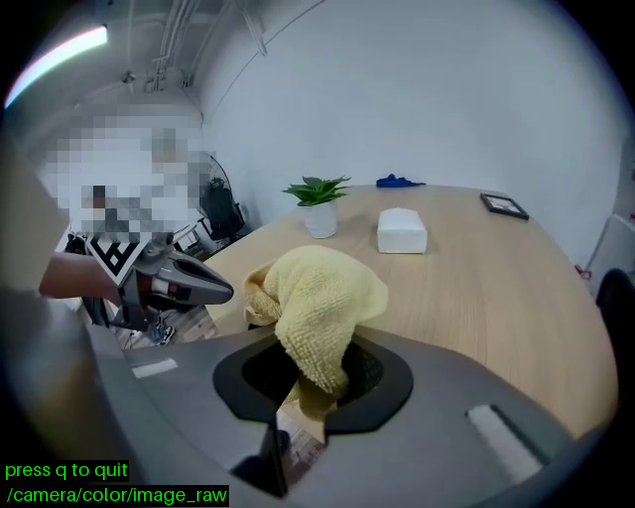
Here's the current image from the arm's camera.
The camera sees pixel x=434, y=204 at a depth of 16.8 inches.
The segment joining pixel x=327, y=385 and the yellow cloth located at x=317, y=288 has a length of 2.1 inches.
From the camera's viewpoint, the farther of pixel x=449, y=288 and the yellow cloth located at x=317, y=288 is pixel x=449, y=288.
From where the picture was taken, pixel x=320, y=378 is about 2.5 inches away.
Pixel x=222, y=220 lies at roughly 71.4 inches from the camera.
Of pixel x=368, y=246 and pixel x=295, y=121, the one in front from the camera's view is pixel x=368, y=246.
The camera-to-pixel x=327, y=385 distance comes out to 2.5 inches.
